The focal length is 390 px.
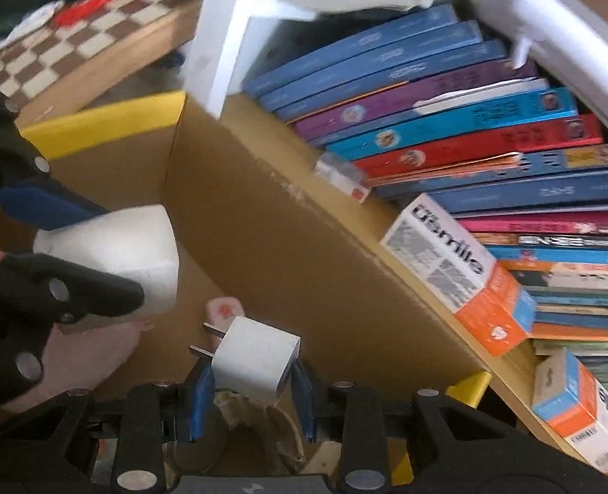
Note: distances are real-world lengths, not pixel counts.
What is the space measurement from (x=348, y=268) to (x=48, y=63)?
12.77 inches

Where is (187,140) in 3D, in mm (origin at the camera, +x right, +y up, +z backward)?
(-74, 70, -237)

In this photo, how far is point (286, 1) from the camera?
283mm

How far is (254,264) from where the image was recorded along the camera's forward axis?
23.7 centimetres

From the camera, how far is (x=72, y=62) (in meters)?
0.274

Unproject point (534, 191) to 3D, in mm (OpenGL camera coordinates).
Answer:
(192, 48, -278)

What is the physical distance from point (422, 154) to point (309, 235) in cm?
17.8

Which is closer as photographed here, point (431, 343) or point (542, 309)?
point (431, 343)

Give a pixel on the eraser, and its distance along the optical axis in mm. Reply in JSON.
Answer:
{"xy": [118, 254], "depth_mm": 122}

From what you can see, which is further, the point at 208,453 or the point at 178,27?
the point at 178,27

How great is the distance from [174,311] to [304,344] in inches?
3.64

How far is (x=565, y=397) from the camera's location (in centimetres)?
24.9

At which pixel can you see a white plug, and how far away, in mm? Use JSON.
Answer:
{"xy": [255, 363], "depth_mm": 132}

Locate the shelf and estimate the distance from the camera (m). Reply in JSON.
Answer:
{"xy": [367, 221], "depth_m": 0.334}

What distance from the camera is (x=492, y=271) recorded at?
0.298 m

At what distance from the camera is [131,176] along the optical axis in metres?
0.239

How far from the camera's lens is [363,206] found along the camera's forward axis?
344mm

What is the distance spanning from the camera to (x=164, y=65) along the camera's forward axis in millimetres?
399

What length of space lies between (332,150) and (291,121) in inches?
2.23

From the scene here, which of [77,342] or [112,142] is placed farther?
[112,142]
